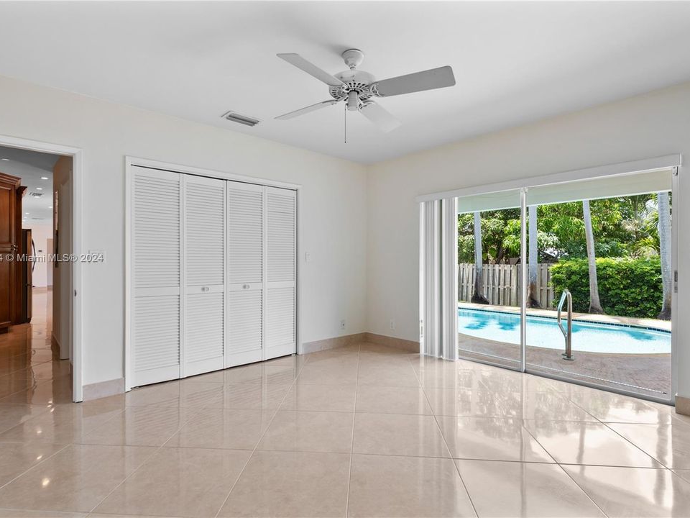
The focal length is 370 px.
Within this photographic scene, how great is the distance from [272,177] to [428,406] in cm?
321

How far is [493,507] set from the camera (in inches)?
75.3

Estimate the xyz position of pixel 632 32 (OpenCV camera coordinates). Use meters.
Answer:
(1.86, -1.46, 2.42)

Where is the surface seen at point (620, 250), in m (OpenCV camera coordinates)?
(2.69, -0.08, 3.65)

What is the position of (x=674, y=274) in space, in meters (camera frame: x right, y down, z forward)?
(2.84, 0.13, 3.24)

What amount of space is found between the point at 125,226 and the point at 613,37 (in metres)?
4.21

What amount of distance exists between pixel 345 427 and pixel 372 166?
13.4ft

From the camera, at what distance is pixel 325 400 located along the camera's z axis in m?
3.36

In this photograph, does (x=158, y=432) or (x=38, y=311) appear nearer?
(x=158, y=432)

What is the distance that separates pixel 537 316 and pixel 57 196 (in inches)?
260

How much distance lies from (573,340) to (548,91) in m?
2.53

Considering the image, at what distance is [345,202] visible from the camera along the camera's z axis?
18.3ft

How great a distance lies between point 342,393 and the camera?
3.53 meters

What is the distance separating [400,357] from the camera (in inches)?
191

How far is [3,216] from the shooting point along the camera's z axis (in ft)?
19.9

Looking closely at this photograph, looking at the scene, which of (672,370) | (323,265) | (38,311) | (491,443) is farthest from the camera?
(38,311)

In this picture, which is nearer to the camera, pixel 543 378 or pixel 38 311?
pixel 543 378

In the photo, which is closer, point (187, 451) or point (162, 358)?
point (187, 451)

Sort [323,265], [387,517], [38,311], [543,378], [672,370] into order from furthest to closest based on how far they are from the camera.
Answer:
[38,311] > [323,265] > [543,378] > [672,370] > [387,517]

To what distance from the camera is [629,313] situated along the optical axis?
3597 millimetres

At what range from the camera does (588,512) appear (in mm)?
1884

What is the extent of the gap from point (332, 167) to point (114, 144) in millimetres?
2794

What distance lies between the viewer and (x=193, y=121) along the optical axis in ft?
13.1
